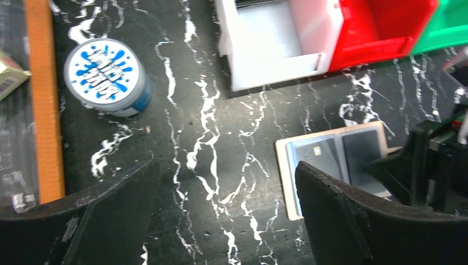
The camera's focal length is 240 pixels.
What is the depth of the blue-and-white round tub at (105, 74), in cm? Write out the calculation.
True size ~ 6.4 cm
Edge pixels: (99, 109), (119, 41)
Apparent size = sqrt((119 - 99)**2 + (109 - 41)**2) = 71 px
Depth = focal length * true size / apparent size = 240 * 6.4 / 71 = 21.6 cm
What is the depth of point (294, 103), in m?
0.315
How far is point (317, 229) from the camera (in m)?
0.109
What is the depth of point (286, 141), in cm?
30.9
